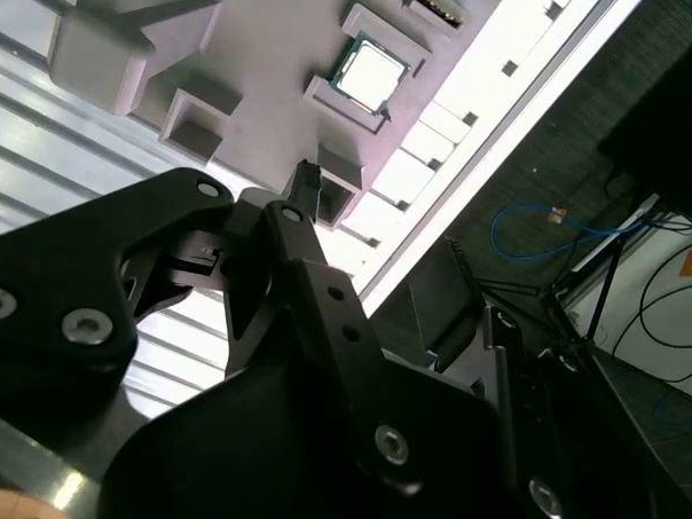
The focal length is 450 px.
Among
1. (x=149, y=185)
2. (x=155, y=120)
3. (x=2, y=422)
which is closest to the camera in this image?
(x=2, y=422)

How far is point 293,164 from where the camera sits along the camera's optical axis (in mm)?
324

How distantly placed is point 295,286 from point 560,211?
1.38m

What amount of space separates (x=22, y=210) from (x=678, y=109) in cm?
129.1

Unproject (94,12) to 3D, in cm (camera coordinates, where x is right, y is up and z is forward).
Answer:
(-8.7, 8.6, 15.4)

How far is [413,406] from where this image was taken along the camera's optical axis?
0.241 feet

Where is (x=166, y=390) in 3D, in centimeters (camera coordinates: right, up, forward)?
(-18.4, -13.4, 46.4)

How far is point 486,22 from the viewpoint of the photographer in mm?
273

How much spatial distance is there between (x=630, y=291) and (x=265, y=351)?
145.4 centimetres

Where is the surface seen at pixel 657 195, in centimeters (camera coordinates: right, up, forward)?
(69.7, 14.4, 100.9)

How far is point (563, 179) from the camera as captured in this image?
125.0 centimetres

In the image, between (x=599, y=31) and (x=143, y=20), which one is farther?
(x=599, y=31)

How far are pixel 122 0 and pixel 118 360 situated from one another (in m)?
0.28

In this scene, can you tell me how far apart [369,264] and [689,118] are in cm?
104.7

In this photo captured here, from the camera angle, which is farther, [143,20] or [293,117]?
[293,117]

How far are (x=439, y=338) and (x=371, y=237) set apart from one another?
23.9cm

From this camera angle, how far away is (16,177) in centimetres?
33.6

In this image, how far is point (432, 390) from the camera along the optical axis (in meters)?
0.09

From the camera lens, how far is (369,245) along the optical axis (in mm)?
372

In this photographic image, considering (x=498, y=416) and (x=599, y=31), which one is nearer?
(x=498, y=416)

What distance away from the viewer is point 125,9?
26.9 centimetres

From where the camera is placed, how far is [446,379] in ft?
0.31

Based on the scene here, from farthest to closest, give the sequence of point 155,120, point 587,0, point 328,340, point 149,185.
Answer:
point 155,120 > point 587,0 > point 149,185 > point 328,340
